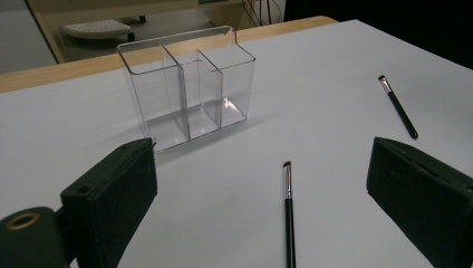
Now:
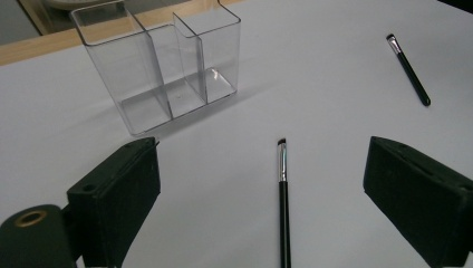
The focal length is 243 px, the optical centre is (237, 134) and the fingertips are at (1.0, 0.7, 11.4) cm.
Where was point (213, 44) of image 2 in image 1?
[229, 76]
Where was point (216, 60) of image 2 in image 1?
[229, 91]
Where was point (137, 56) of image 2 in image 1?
[163, 83]
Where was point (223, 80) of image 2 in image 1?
[234, 108]
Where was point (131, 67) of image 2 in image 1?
[157, 92]
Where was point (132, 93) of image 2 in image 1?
[154, 115]
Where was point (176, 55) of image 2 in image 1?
[194, 84]
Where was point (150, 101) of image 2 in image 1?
[169, 123]
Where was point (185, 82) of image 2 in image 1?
[201, 108]
